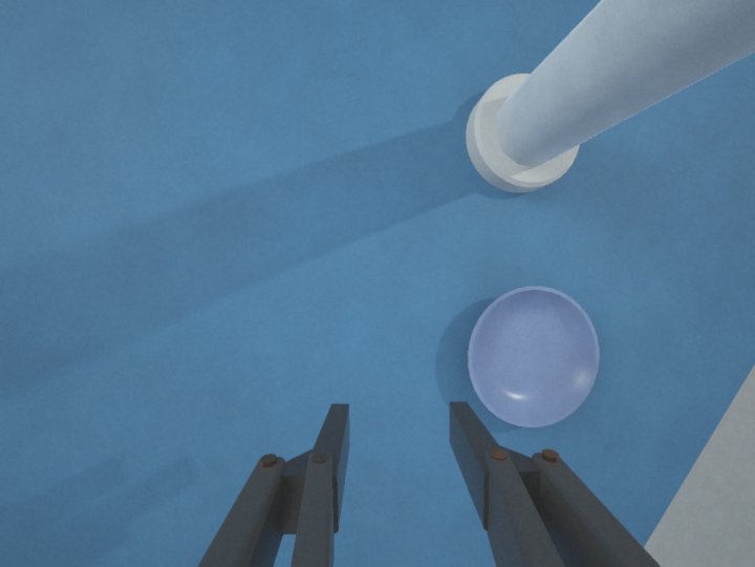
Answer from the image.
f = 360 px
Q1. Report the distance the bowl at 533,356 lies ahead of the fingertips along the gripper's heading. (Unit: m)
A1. Around 0.145 meters to go.

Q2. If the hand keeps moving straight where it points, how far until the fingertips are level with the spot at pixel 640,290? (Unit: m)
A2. Approx. 0.167 meters.

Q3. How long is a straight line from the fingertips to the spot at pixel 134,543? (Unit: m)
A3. Around 0.250 meters, I'd say.

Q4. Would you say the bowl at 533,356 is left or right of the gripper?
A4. Should be right.

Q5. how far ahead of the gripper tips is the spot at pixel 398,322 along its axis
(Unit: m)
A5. 0.138 meters more.

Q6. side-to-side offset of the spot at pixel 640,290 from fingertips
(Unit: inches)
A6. Estimate: 8.8 inches right.

